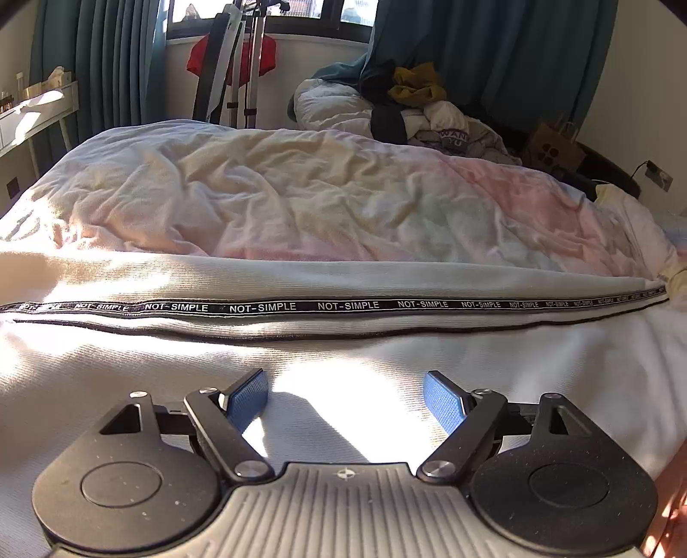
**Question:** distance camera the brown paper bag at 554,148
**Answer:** approx. 1259 mm

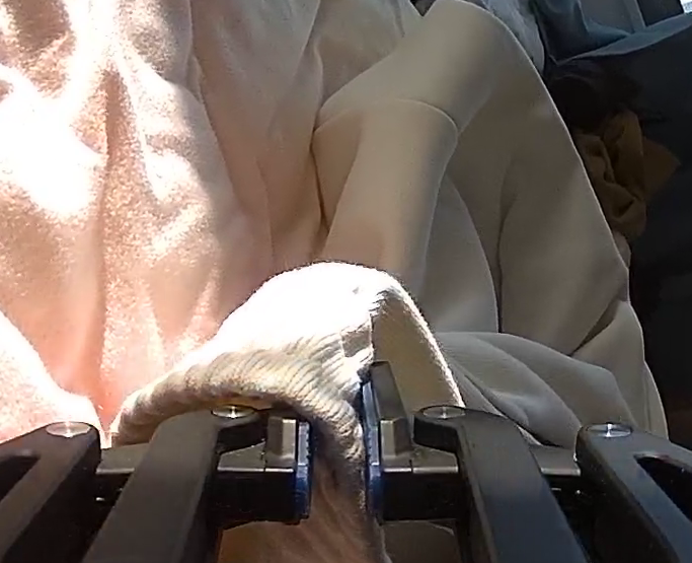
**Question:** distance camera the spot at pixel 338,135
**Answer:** approx. 370 mm

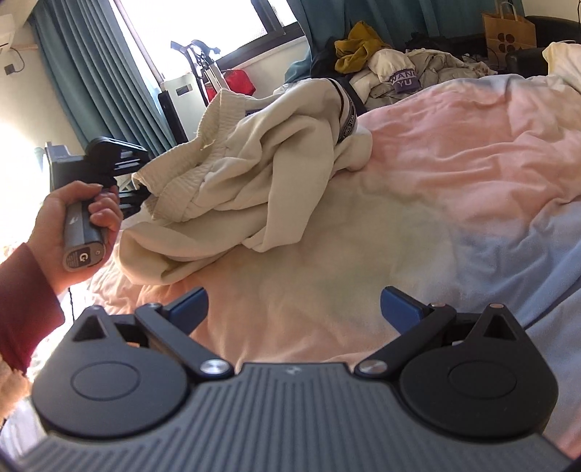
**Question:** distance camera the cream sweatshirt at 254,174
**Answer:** approx. 331 mm

